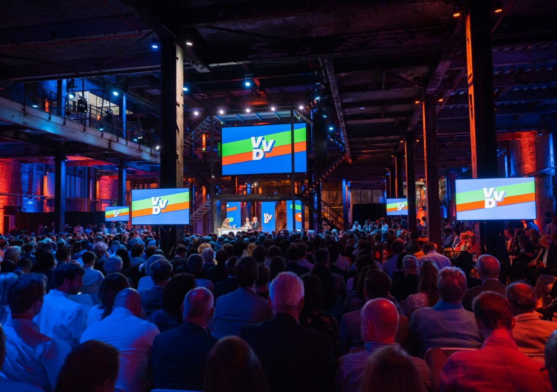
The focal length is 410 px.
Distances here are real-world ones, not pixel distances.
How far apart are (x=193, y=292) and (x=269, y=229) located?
74.9ft

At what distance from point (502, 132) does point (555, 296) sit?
1374 centimetres

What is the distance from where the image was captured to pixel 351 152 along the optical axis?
21953mm

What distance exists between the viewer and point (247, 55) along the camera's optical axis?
9.16 meters

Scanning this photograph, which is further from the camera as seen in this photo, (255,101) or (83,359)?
(255,101)

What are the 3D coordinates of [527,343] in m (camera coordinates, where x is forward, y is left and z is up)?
(2.77, -1.69, -1.00)

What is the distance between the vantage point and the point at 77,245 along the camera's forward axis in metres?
8.09

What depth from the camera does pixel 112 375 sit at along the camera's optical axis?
62.6 inches

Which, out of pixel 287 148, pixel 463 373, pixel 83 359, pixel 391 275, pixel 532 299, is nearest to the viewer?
pixel 83 359

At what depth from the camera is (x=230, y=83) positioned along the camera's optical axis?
18984 millimetres

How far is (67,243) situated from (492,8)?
11310 mm

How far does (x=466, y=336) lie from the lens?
2990 millimetres

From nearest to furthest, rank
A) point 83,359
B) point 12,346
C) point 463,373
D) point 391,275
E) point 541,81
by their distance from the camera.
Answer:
point 83,359, point 463,373, point 12,346, point 391,275, point 541,81

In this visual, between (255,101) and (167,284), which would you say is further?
(255,101)

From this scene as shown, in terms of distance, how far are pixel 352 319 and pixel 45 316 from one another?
2.57 m

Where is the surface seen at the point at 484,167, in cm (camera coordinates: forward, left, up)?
(666, -336, 47)

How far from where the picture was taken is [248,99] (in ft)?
72.1

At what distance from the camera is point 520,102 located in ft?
45.4

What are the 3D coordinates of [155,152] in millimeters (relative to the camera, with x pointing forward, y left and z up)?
(26500, 7996, 2816)

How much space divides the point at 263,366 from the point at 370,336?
65 centimetres

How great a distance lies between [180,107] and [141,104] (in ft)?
64.9

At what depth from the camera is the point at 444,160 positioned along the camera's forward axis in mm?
26469

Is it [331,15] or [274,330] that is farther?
[331,15]
